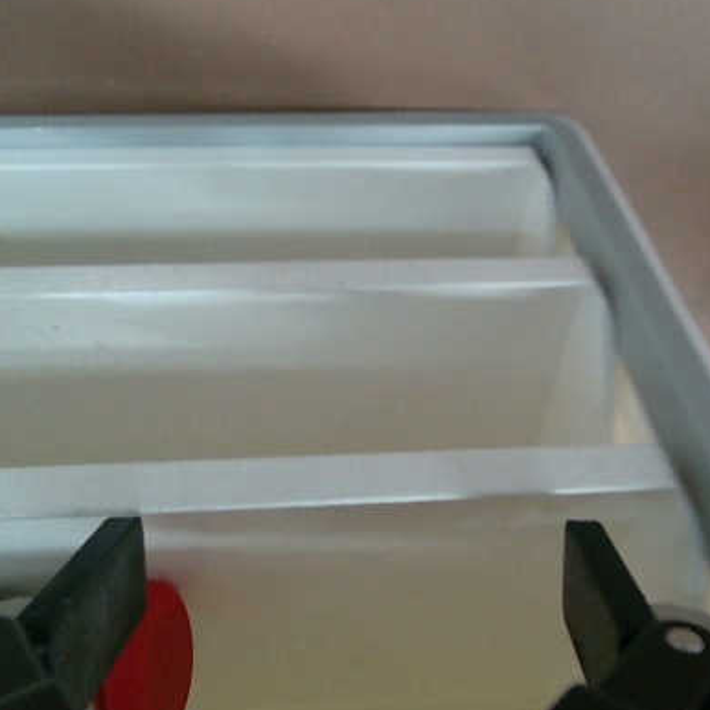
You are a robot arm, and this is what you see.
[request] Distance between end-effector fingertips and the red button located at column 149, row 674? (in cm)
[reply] 5.8
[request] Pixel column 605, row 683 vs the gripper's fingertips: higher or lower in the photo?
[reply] lower
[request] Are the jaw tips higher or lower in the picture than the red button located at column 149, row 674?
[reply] higher
